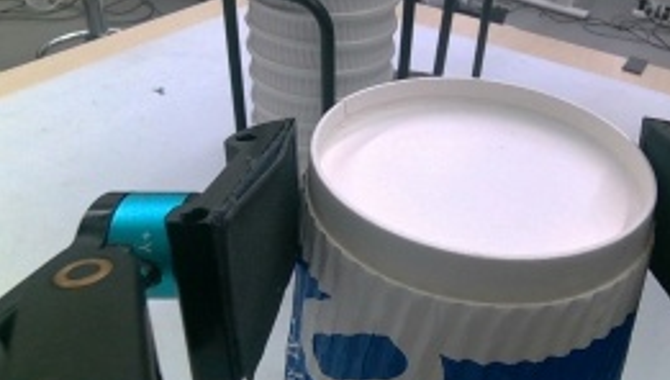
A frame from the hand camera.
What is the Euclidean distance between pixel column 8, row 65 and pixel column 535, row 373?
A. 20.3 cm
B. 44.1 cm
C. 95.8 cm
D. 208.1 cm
D. 208.1 cm
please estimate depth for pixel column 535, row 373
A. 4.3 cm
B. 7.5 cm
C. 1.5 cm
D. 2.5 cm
B. 7.5 cm
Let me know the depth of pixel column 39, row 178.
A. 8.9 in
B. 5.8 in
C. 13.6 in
C. 13.6 in
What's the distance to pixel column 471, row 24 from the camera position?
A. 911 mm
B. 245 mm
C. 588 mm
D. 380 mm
C. 588 mm
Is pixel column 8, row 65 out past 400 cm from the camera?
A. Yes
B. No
B. No
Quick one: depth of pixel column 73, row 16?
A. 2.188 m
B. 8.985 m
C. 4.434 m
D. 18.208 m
A. 2.188 m
